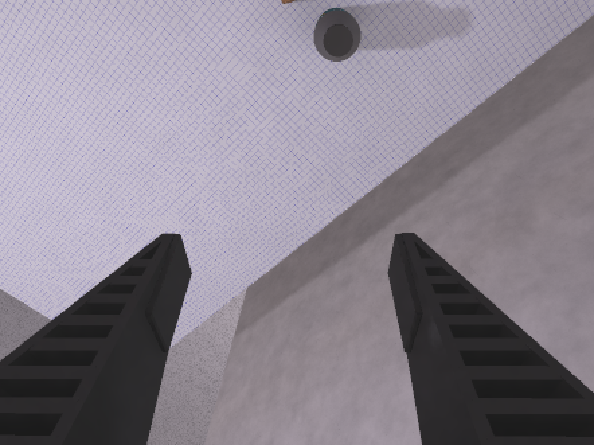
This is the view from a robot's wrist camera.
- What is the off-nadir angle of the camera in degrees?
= 31
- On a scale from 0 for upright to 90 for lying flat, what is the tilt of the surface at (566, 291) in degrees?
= 0
